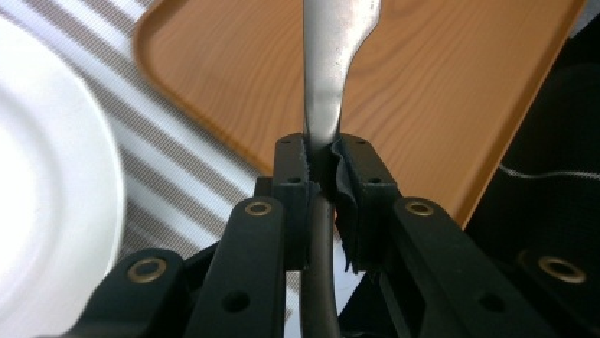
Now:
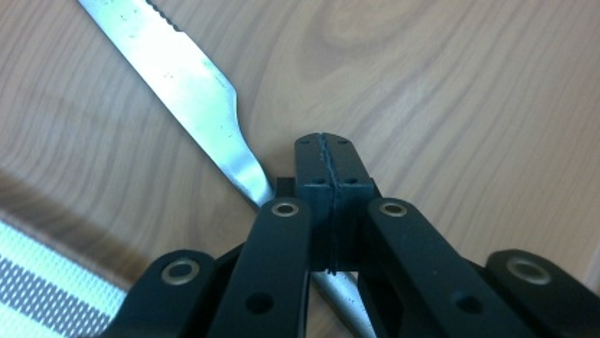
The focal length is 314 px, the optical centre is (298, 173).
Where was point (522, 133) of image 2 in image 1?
[432, 124]
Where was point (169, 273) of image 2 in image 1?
on the gripper
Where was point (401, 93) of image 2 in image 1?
[375, 97]
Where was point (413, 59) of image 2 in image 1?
[382, 81]
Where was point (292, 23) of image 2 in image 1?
hidden
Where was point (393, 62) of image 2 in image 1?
[372, 82]
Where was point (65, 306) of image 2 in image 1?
[215, 178]
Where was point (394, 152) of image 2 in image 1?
[370, 125]
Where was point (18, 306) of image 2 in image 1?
[194, 174]
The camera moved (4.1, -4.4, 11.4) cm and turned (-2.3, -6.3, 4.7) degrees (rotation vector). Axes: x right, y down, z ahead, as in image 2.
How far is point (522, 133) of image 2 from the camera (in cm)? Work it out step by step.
In image 1: (432, 124)
Lens distortion: small
With the camera's turn undone = (432, 124) rotated by (2.3, 6.3, -4.7) degrees = (471, 95)
Disparity in x = 471 - 522 = -51 px
Pixels from centre = 471 - 298 = 173 px
Depth = (focal length · move right - pixels from centre · move ahead) / disparity = (314 · 4.1 - 173 · 11.4) / (-51) = (1287.4 - 1972.2) / (-51) = -684.8 / (-51) = 13.4 cm
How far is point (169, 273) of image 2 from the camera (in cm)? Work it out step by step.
In image 1: it moves with the camera, so can't triangulate
Depth by eye ≈ 5.9 cm
